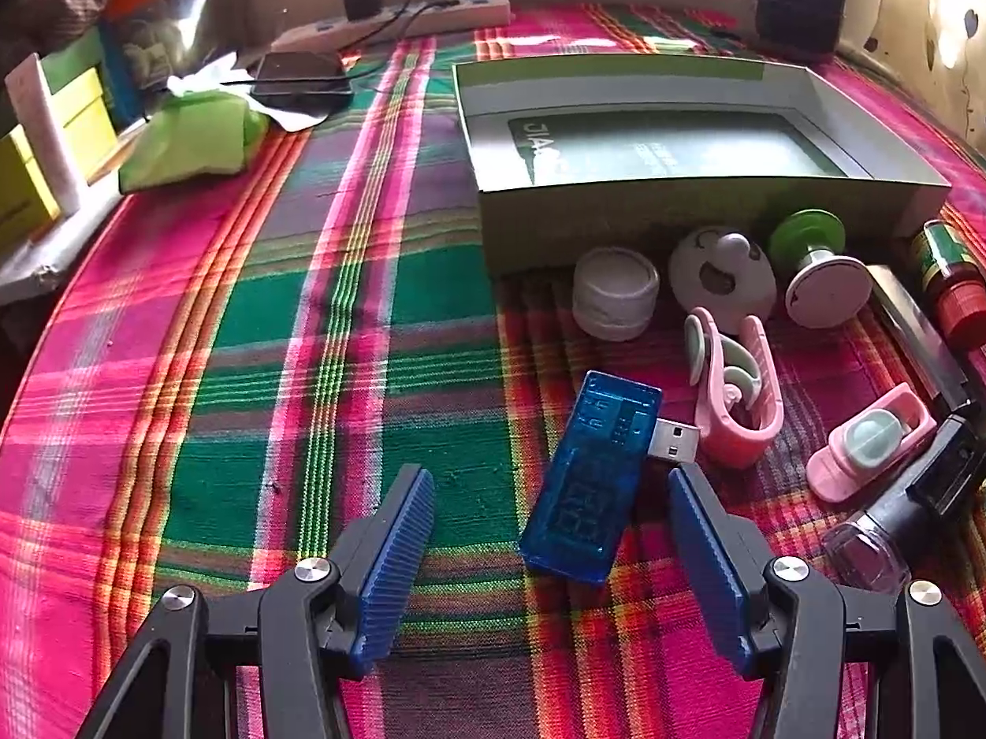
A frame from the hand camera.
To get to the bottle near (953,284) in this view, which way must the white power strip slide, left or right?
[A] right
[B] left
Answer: A
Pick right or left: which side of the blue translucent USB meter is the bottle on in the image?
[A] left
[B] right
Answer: B
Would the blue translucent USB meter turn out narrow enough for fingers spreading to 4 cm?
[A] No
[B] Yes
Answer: B
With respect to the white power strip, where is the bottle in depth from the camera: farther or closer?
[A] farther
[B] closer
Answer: B
